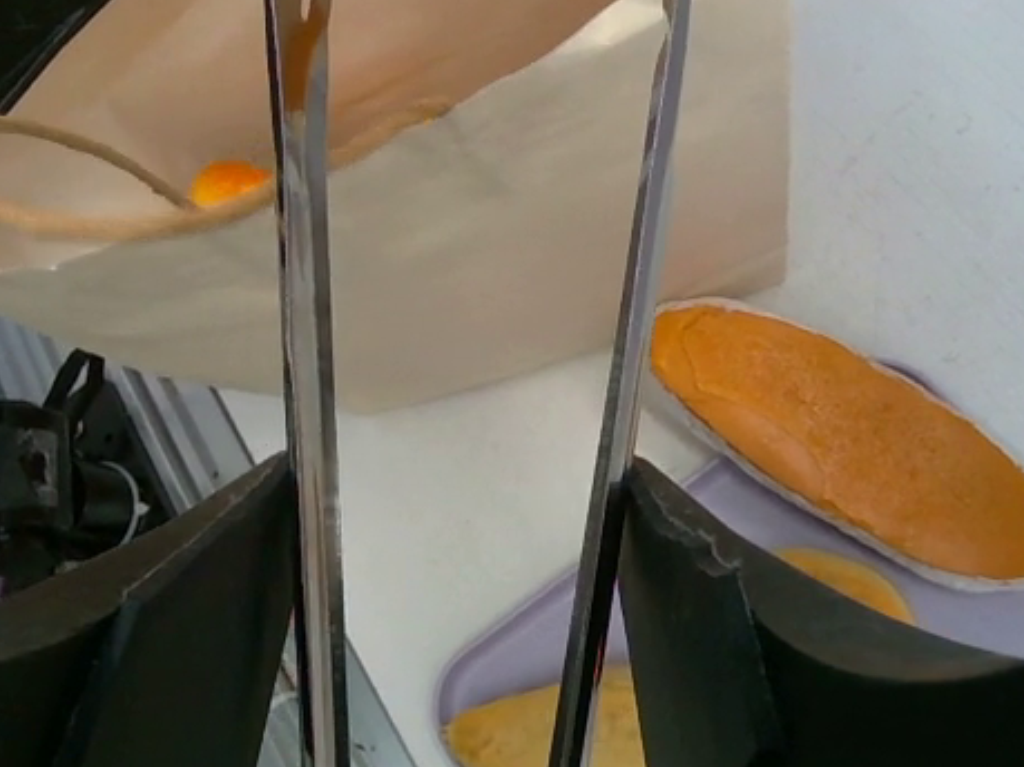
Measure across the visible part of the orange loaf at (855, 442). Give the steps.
True size ≈ 7.1 cm
Opposite edges: (814, 511), (896, 375)
Size in the image = √((896 - 814)² + (511 - 375)²) = 159 px
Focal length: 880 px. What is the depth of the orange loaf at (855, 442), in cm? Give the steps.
Depth = focal length × true size / size in the image = 880 × 7.1 / 159 = 39.3 cm
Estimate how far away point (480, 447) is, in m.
0.506
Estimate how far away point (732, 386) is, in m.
0.406
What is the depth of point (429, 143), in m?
0.221
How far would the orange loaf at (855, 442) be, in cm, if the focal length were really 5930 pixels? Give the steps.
Depth = focal length × true size / size in the image = 5930 × 7.1 / 159 = 264.8 cm
